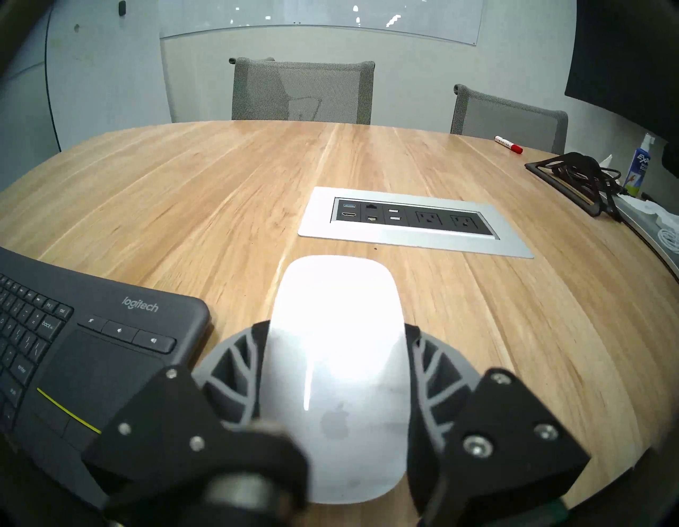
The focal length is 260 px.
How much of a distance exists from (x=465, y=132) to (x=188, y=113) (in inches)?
104.11

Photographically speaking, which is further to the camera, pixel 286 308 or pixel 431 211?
pixel 431 211

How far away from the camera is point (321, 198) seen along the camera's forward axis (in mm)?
323

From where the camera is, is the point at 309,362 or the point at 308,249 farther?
the point at 308,249

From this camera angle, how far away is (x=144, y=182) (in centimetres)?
34.6

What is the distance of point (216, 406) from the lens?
0.07 m

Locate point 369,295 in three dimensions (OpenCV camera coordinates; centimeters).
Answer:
(1.5, 1.7, 11.6)

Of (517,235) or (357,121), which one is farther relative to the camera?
(357,121)

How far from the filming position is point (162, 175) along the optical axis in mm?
368

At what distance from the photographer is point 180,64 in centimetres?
204.8

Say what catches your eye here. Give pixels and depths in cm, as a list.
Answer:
- bench (183, 201): 29.9 cm
- mouse (337, 353): 9.7 cm

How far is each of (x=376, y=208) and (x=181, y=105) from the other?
114.46 inches

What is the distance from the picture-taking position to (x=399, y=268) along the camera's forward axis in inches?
8.79

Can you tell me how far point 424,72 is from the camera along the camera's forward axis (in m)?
1.98

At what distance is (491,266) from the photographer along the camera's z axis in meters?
0.23

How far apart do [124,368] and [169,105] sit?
3095 millimetres

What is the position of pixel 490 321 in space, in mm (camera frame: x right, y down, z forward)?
(114, 47, 181)

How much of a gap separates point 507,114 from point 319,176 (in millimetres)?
780
